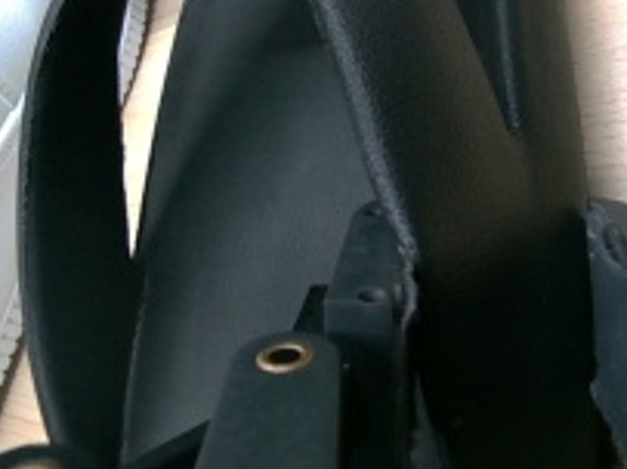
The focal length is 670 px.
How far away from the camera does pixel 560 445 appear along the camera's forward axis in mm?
82

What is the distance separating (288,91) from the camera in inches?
7.03

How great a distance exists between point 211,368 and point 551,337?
0.337ft

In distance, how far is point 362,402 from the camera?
2.94 inches

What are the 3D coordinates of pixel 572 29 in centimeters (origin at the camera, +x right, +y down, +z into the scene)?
(5.5, -4.4, 13.4)

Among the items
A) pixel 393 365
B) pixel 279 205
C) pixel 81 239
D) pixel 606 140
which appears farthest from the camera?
pixel 81 239

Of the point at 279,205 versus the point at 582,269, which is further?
the point at 279,205

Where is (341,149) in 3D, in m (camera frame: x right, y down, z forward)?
(0.007, -0.020, 0.160)

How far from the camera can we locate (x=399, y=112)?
0.082 m

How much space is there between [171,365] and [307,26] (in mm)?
95

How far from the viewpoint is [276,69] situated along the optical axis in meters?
0.185

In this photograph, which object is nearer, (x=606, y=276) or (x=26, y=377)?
(x=606, y=276)

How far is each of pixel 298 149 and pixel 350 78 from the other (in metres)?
0.088

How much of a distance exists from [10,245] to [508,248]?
0.648 ft

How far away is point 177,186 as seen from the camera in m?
0.200

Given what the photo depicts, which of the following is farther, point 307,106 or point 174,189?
point 174,189

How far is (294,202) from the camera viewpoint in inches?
6.52

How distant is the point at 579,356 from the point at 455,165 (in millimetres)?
31

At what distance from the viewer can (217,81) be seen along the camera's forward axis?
0.659 ft

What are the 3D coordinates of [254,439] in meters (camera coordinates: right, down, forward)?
(-0.005, 0.018, 0.060)

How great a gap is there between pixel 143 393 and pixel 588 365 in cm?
13.0

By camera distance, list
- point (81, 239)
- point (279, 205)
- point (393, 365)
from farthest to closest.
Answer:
point (81, 239)
point (279, 205)
point (393, 365)

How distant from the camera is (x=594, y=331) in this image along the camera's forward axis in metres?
0.086
